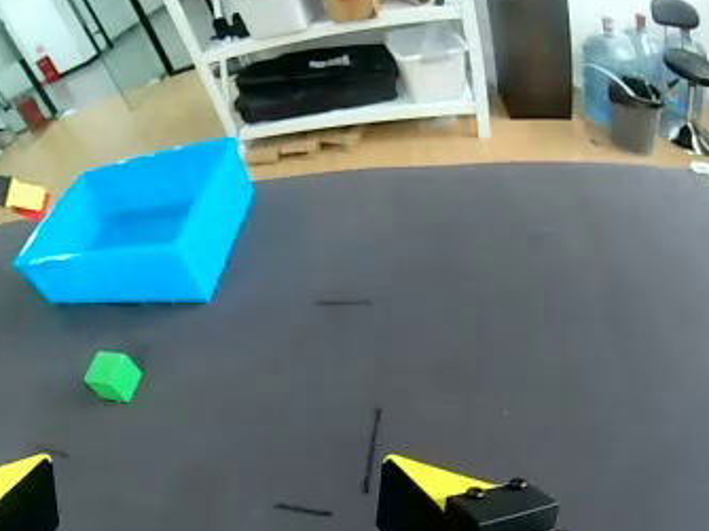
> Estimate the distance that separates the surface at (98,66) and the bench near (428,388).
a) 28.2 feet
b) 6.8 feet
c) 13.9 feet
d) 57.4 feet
c
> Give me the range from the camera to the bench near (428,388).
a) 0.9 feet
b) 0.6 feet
a
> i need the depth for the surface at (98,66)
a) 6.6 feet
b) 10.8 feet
b
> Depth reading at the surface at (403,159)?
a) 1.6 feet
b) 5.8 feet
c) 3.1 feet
b
